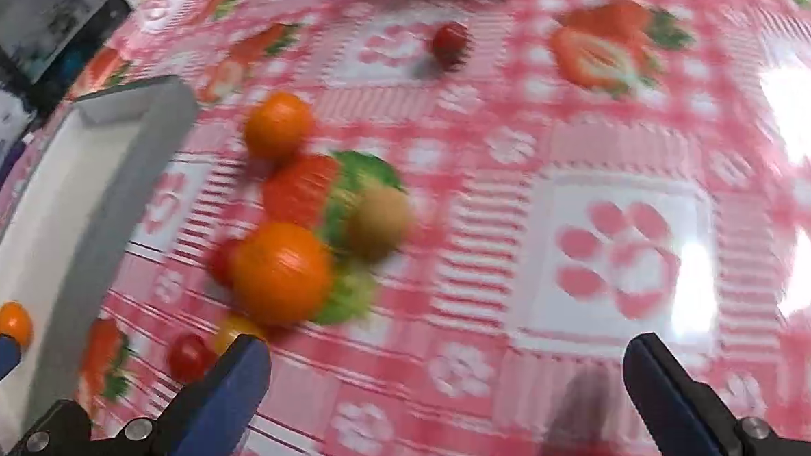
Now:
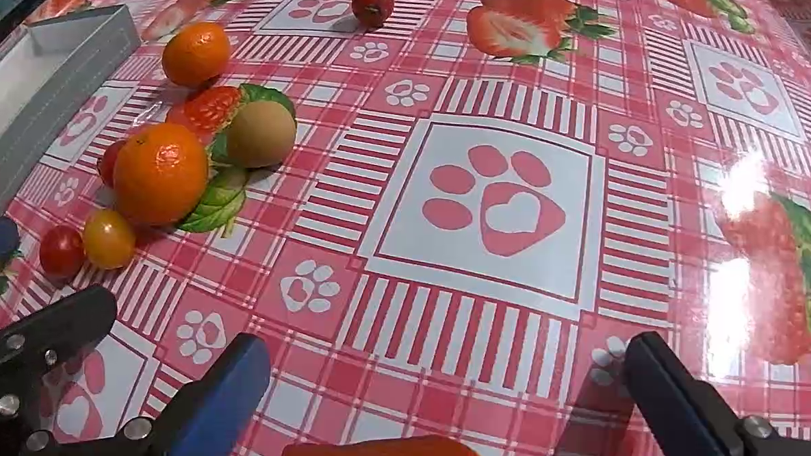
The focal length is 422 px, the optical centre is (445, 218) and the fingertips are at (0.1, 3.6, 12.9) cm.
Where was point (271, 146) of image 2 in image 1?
[394, 231]
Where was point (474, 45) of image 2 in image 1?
[564, 78]
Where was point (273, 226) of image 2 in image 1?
[411, 313]
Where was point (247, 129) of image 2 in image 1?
[366, 219]
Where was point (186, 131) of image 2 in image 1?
[296, 220]
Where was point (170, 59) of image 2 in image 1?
[250, 135]
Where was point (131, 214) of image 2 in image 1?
[258, 313]
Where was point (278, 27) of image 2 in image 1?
[351, 77]
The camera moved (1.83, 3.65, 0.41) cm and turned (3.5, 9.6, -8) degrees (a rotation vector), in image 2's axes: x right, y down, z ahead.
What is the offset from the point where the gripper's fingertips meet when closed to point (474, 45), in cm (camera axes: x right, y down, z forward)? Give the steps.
In image 1: (564, 78)
Lens distortion: small
With the camera's turn undone = (564, 78) rotated by (-3.5, -9.6, 8) degrees = (505, 122)
Disparity in y = 122 - 45 = 77 px
Pixels from centre = 122 - 218 = -96 px
Depth = (focal length · move down - pixels from centre · move ahead) / disparity = (422 · 3.65 - (-96) · 0.41) / 77 = (1540.3 - (-39.36)) / 77 = 1579.66 / 77 = 20.5 cm
Right of the camera ≈ 1.5 cm
Down from the camera ≈ -9.0 cm
Offset = (right, down, depth) - fingertips = (1.5, -9.0, 20.5) - (0.1, 3.6, 12.9) = (1.4, -12.6, 7.6) cm
Between the fingers? no
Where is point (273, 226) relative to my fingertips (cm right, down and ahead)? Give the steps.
In image 1: (411, 313)
Lens distortion: small
With the camera's turn undone = (411, 313) rotated by (-3.5, -9.6, 8) degrees = (322, 333)
Disparity in y = 333 - 226 = 107 px
Pixels from centre = 333 - 218 = 115 px
Depth = (focal length · move down - pixels from centre · move ahead) / disparity = (422 · 3.65 - 115 · 0.41) / 107 = (1540.3 - 47.15) / 107 = 1493.15 / 107 = 14.0 cm
Right of the camera ≈ -6.0 cm
Down from the camera ≈ 0.3 cm
Offset = (right, down, depth) - fingertips = (-6.0, 0.3, 14.0) - (0.1, 3.6, 12.9) = (-6.1, -3.3, 1.1) cm
Between the fingers? no
